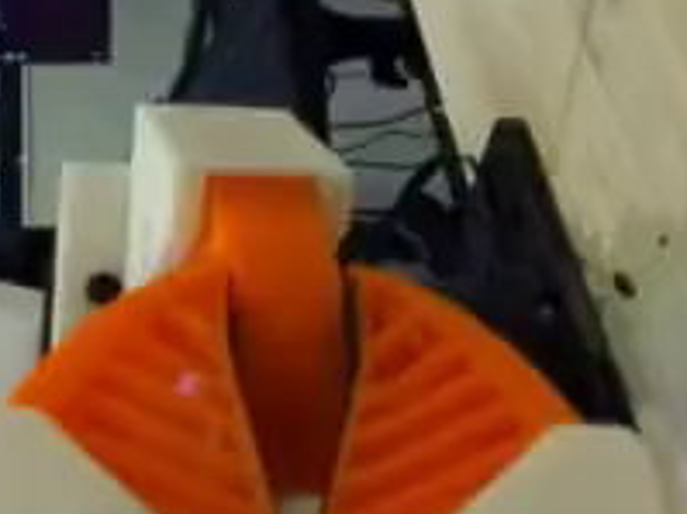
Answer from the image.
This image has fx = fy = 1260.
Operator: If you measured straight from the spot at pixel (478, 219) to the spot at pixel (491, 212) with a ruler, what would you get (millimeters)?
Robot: 17 mm
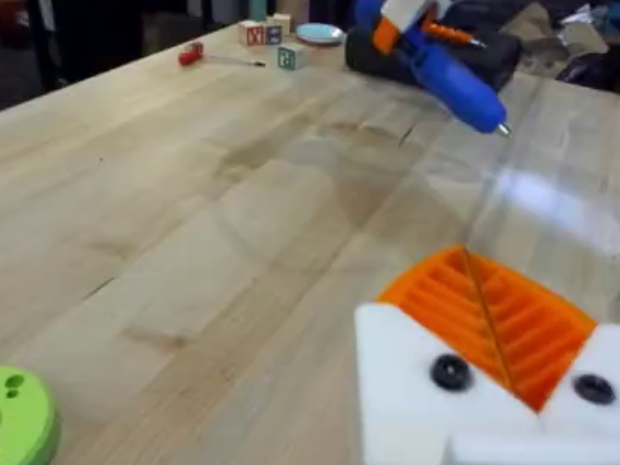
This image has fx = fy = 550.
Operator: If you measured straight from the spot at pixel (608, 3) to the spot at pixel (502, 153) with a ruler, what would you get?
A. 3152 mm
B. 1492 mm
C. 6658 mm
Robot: B
